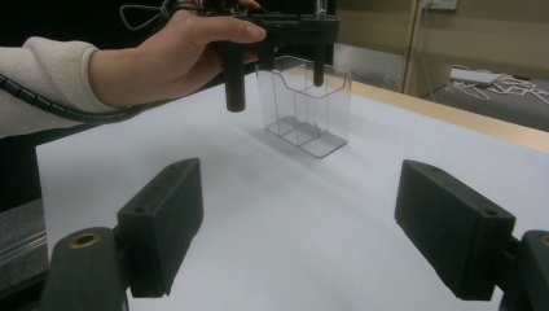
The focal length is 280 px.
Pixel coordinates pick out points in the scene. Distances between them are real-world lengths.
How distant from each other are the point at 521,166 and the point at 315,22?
28.6cm

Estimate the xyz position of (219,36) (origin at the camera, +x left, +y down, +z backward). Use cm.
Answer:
(5.0, -10.9, -25.8)

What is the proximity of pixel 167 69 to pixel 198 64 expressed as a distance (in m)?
0.044

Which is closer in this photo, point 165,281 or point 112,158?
point 165,281

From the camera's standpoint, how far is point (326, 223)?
282mm

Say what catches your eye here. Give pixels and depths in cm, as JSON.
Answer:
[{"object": "holder", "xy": [304, 110], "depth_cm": 34.6}]

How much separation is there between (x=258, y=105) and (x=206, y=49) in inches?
8.67

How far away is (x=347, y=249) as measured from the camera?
25.6cm

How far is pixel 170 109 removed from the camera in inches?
21.39

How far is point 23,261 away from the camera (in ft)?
3.570

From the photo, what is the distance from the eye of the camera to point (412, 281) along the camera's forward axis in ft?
0.738

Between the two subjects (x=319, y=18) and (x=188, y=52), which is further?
(x=319, y=18)

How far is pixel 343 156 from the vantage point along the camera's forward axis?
37.2 centimetres

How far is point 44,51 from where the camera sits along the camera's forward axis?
0.261 m

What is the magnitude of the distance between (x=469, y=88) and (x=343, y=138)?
2151mm

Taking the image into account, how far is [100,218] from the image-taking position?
0.319 m

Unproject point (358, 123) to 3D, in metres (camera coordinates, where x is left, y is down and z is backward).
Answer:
(-0.129, -0.048, -0.433)

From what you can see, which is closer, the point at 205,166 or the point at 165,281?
the point at 165,281
